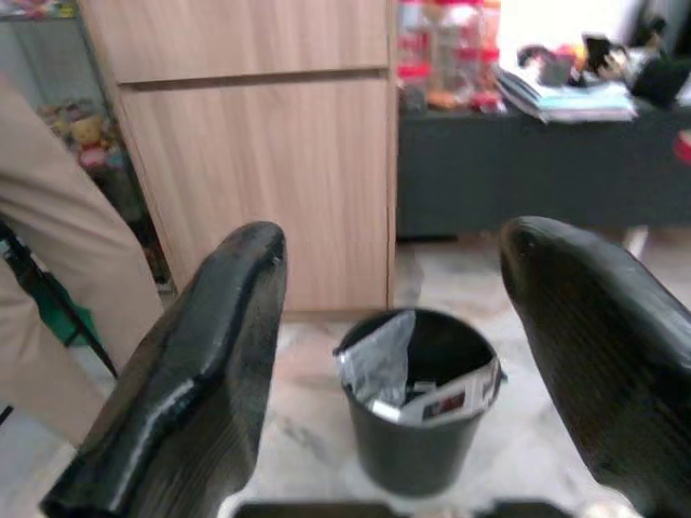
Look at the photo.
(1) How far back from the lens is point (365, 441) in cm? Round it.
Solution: 81
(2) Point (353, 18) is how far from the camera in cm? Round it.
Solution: 78
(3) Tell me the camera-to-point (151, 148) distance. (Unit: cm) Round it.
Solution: 91
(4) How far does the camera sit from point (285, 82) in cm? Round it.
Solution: 84
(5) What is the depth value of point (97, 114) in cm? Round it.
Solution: 117
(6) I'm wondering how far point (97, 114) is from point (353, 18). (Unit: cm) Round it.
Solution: 77
